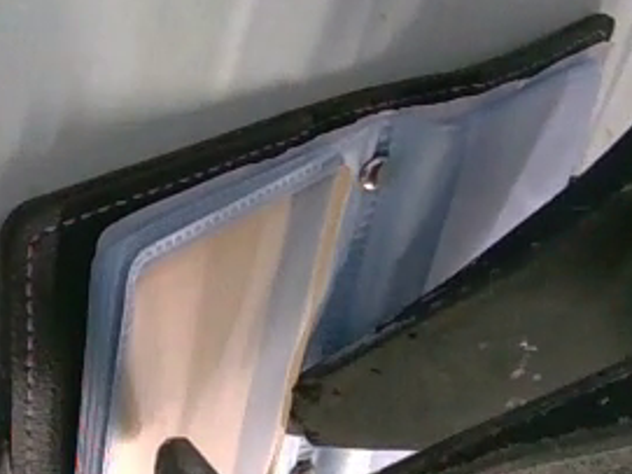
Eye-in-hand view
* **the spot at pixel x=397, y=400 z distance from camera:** 197 millimetres
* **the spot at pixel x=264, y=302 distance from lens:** 167 millimetres
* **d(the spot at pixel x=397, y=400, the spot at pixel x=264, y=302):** 43 millimetres
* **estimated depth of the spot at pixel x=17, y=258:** 123 millimetres
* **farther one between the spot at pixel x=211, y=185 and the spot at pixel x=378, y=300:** the spot at pixel x=378, y=300
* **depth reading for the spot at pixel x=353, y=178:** 175 millimetres
